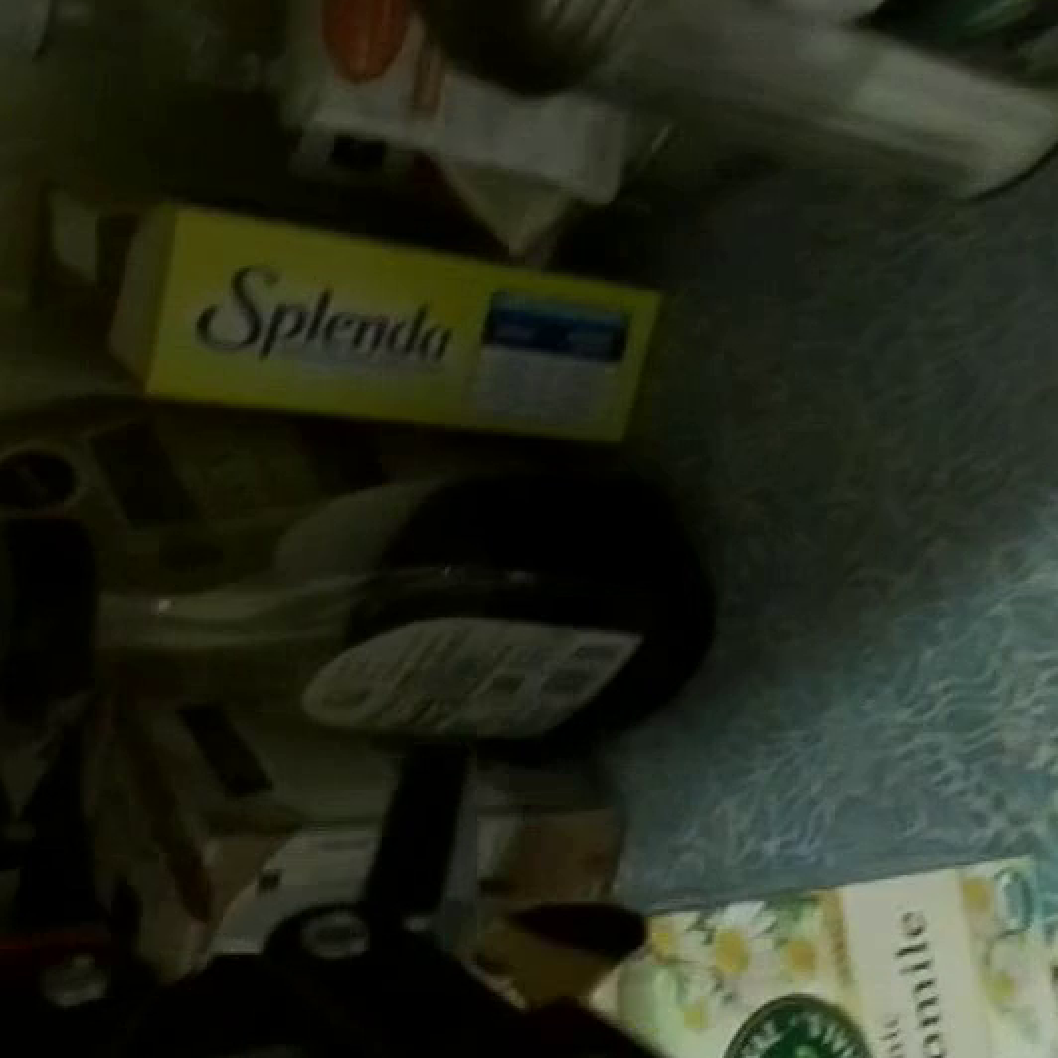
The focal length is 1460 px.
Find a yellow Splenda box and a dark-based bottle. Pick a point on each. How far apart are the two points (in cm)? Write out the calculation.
Yellow Splenda box: at (382, 333), depth ≈ 38.4 cm
Dark-based bottle: at (531, 611), depth ≈ 37.1 cm
Difference in the image plane ≈ 8.4 cm
Depth difference = 38.4 - 37.1 = 1.3 cm
Total distance = √(difference in the image plane² + depth difference²) = √(8.4² + 1.3²) = 8.5 cm
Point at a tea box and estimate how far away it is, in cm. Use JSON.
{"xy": [852, 989], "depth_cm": 28.3}
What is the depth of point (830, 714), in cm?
37.3
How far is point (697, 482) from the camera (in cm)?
41.5
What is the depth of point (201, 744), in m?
0.40
